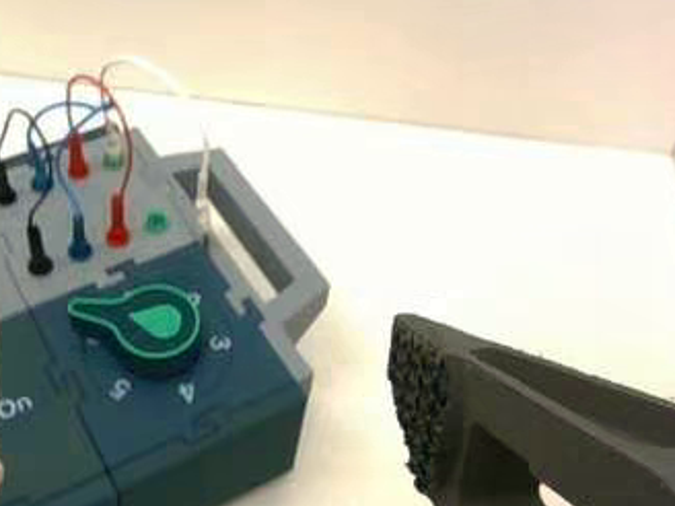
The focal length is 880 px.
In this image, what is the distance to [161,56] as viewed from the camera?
642mm

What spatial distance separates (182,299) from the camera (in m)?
0.42

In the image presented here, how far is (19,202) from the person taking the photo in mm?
471

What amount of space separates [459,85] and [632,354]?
0.21 metres

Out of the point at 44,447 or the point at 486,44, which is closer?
the point at 44,447

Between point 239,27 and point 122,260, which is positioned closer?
point 122,260

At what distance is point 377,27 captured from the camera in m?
0.62

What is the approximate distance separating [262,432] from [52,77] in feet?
1.24

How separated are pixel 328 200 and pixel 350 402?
158 millimetres

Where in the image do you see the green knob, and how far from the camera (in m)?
(151, 326), 0.409 m

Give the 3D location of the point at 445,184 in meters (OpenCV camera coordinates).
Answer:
(0.072, -0.049, 0.646)

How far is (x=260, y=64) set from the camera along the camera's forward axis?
64.6 centimetres

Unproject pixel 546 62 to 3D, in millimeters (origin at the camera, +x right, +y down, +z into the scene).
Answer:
(137, -131, 635)

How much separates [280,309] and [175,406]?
3.06 inches

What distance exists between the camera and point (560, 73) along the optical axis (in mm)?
640

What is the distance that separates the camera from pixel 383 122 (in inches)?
26.74

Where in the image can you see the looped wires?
(91, 128)

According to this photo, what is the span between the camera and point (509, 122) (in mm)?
675

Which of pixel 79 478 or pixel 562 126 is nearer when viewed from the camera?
pixel 79 478
